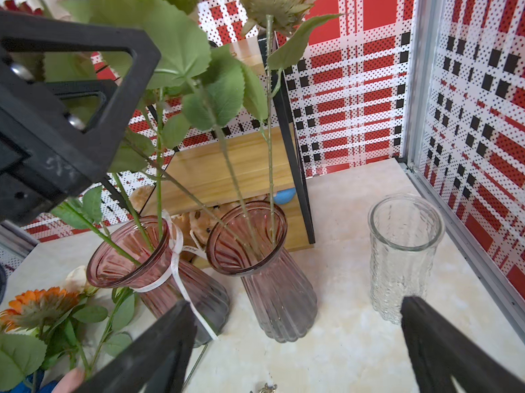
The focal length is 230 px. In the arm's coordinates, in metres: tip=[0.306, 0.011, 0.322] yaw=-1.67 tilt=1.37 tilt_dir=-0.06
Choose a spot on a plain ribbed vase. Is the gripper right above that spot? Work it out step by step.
Plain ribbed vase: at (264, 269)
Spot straight below the gripper: below the picture
Offset right in the picture ≈ -0.055 m
Offset up in the picture ≈ 0.091 m
Picture right, in the arm's axes = (cos(yaw), sin(yaw)) = (cos(-1.67), sin(-1.67)) = (-0.099, -0.995)
Picture up, in the arm's axes = (-sin(yaw), cos(yaw)) = (0.995, -0.099)
Move = offset right * picture right + offset up * picture up = -0.055 * (-0.099, -0.995) + 0.091 * (0.995, -0.099) = (0.096, 0.046) m
Goal = tip + move = (0.306, 0.011) + (0.096, 0.046) = (0.402, 0.057) m
Distance to move = sqrt(0.096^2 + 0.046^2) = 0.106 m
Lined up (within 0.02 m)? 0.106 >= 0.02, so no
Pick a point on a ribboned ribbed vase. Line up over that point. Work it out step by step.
Ribboned ribbed vase: at (152, 266)
Spot straight below the gripper: below the picture
Offset right in the picture ≈ -0.198 m
Offset up in the picture ≈ 0.115 m
Picture right, in the arm's axes = (cos(yaw), sin(yaw)) = (cos(-1.67), sin(-1.67)) = (-0.099, -0.995)
Picture up, in the arm's axes = (-sin(yaw), cos(yaw)) = (0.995, -0.099)
Move = offset right * picture right + offset up * picture up = -0.198 * (-0.099, -0.995) + 0.115 * (0.995, -0.099) = (0.134, 0.186) m
Goal = tip + move = (0.306, 0.011) + (0.134, 0.186) = (0.440, 0.197) m
Distance to move = sqrt(0.134^2 + 0.186^2) = 0.229 m
Lined up to begin with (within 0.02 m)? 0.229 >= 0.02, so no
